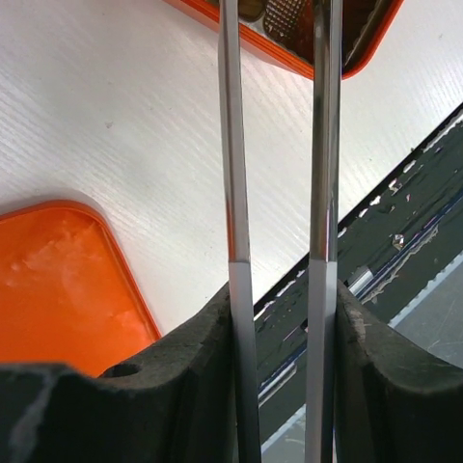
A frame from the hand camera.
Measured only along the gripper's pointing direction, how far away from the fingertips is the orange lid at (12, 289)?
0.036m
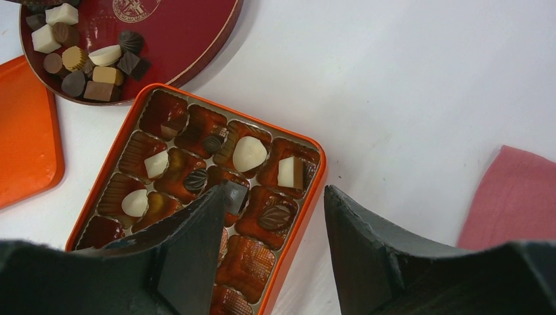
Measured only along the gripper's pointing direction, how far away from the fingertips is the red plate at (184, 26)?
0.244m
